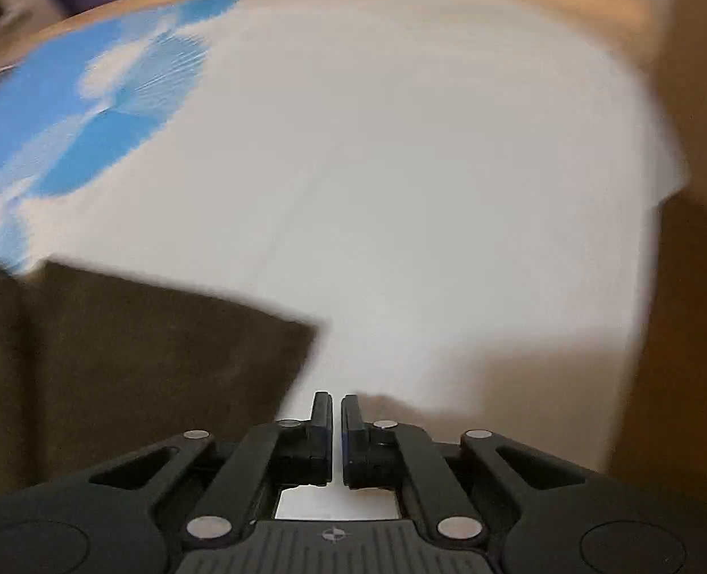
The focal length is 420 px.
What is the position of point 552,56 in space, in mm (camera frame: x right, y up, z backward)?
(162, 187, -279)

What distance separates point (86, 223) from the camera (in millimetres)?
318

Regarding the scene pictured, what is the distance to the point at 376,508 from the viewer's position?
6.47 inches

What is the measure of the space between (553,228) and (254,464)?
8.05 inches

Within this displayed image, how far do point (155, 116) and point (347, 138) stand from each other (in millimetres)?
221

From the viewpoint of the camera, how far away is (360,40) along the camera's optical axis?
0.341 metres

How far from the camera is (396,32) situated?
0.333m

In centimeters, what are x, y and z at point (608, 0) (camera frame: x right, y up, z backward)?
(24.6, 27.7, -28.1)

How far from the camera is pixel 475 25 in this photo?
312 millimetres

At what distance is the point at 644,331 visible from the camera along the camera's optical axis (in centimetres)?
18.2

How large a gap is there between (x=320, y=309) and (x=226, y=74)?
0.937ft

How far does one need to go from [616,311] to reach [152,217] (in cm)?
31.6

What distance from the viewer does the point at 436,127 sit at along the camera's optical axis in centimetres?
27.0

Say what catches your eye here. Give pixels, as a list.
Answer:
- pant leg [123,367]

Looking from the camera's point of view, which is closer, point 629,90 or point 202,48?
point 629,90

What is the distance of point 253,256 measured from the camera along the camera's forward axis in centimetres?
25.7

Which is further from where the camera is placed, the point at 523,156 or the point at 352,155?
the point at 352,155

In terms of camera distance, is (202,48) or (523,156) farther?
(202,48)
